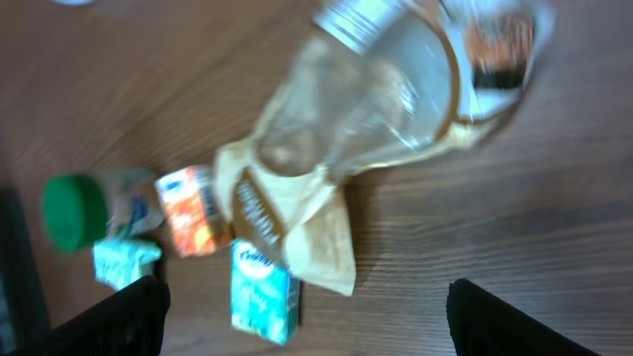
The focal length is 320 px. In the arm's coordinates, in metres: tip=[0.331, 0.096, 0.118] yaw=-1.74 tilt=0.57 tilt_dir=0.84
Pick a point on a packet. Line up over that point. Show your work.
Packet: pixel (403, 85)
Going straight down, the gripper lands at: (411, 207)
Error right in the picture ≈ 0.002 m
Error up in the picture ≈ 0.070 m
Picture right, in the arm's axes = (cos(yaw), sin(yaw)) = (cos(-1.74), sin(-1.74)) = (-0.168, -0.986)
Picture up, in the arm's axes = (-sin(yaw), cos(yaw)) = (0.986, -0.168)
Move = error right × picture right + error up × picture up = 0.002 × (-0.168, -0.986) + 0.070 × (0.986, -0.168) = (0.069, -0.014) m
New position = tip + move = (0.331, 0.096) + (0.069, -0.014) = (0.400, 0.082) m
Distance to move = √(0.069² + (-0.014)²) = 0.070 m
Lined up to begin with (within 0.02 m)? 0.070 ≥ 0.02, so no
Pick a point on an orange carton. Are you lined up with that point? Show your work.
Orange carton: pixel (201, 235)
Going straight down, the gripper lands at: (411, 207)
Error right in the picture ≈ -0.169 m
Error up in the picture ≈ -0.040 m
Picture right, in the arm's axes = (cos(yaw), sin(yaw)) = (cos(-1.74), sin(-1.74)) = (-0.168, -0.986)
Picture up, in the arm's axes = (-sin(yaw), cos(yaw)) = (0.986, -0.168)
Move = error right × picture right + error up × picture up = -0.169 × (-0.168, -0.986) + (-0.040) × (0.986, -0.168) = (-0.011, 0.173) m
New position = tip + move = (0.331, 0.096) + (-0.011, 0.173) = (0.320, 0.269) m
Distance to move = √((-0.011)² + 0.173²) = 0.173 m
Lined up (within 0.02 m)? 0.173 ≥ 0.02, so no
